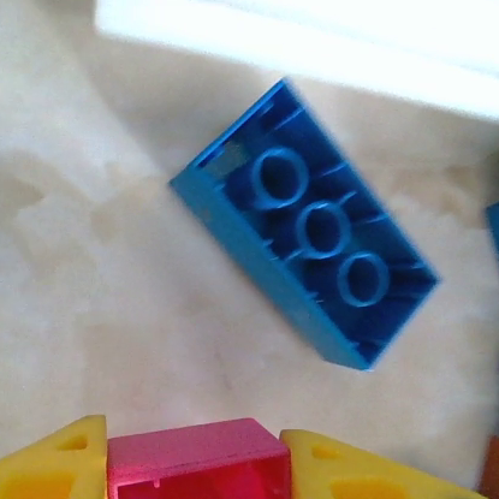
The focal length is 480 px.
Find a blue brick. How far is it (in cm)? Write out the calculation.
Location: (273, 190)
Edge pixels: (255, 283), (367, 187)
Apparent size = √((367 - 255)² + (283 - 187)²) = 148 px
True size ≈ 3.6 cm
Depth = focal length × true size / apparent size = 480 × 3.6 / 148 = 11.7 cm
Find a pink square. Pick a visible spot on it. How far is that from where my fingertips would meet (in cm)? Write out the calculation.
Where the fingertips would meet: pixel (201, 451), depth ≈ 9.4 cm
Pink square: pixel (198, 492), depth ≈ 6.9 cm
Ahead = object depth - fingertip depth = 6.9 - 9.4 = -2.5 cm
Right of the fingertips ≈ -0.1 cm
Down from the fingertips ≈ -0.3 cm
Total distance = √(ahead² + right² + down²) = √((-2.5)² + (-0.1)² + (-0.3)²) = 2.5 cm
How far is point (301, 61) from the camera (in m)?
0.10
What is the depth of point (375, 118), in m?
0.14
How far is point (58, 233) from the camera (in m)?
0.11
